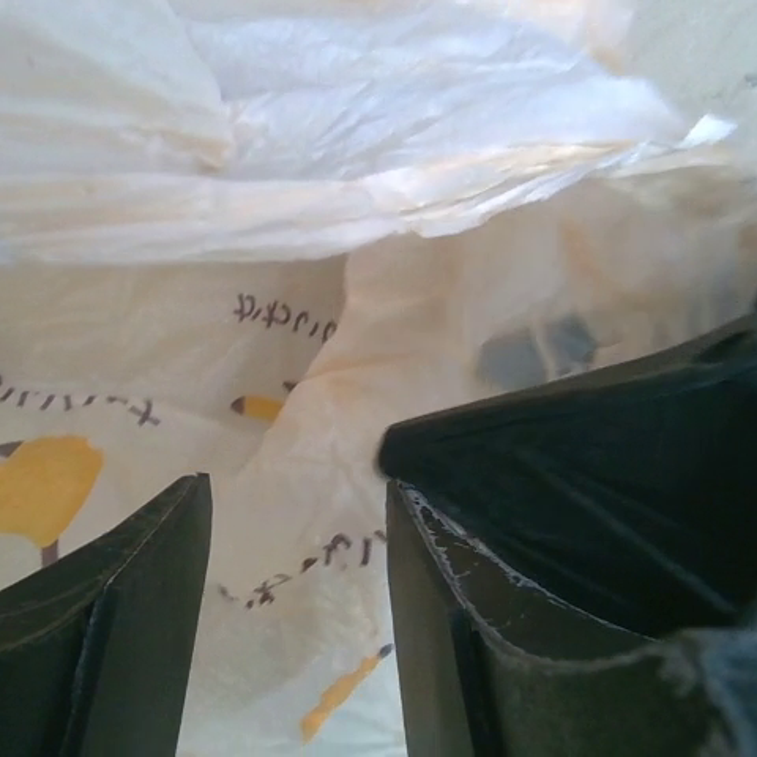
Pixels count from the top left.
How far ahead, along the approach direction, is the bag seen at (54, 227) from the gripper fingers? 3.9 inches.
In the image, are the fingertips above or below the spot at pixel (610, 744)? Above.
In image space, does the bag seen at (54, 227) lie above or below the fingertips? Above.
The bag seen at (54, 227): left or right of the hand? Left.
